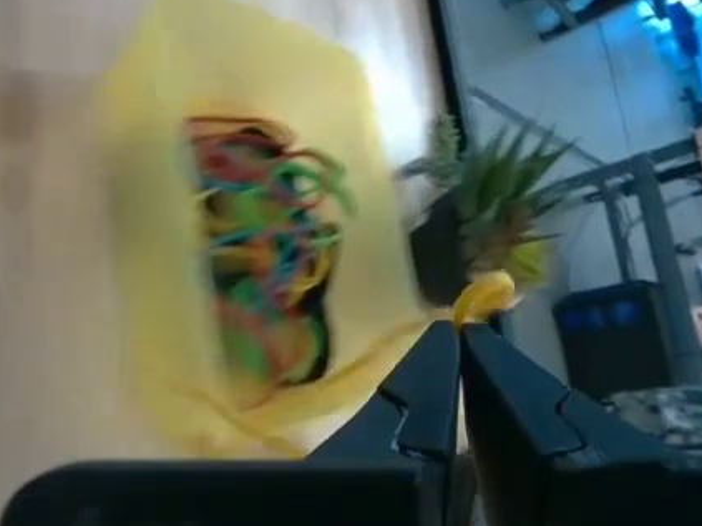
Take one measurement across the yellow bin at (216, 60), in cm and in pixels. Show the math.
Actual size ≈ 13.7 cm
Edge pixels: (116, 236), (396, 201)
Size in the image = sqrt((396 - 116)^2 + (236 - 201)^2) = 282 px
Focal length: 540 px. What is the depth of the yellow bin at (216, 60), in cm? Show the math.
Distance from the camera = focal length * actual size / size in the image = 540 * 13.7 / 282 = 26.2 cm
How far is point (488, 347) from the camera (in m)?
0.093
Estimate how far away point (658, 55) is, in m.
3.864
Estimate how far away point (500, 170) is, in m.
0.354
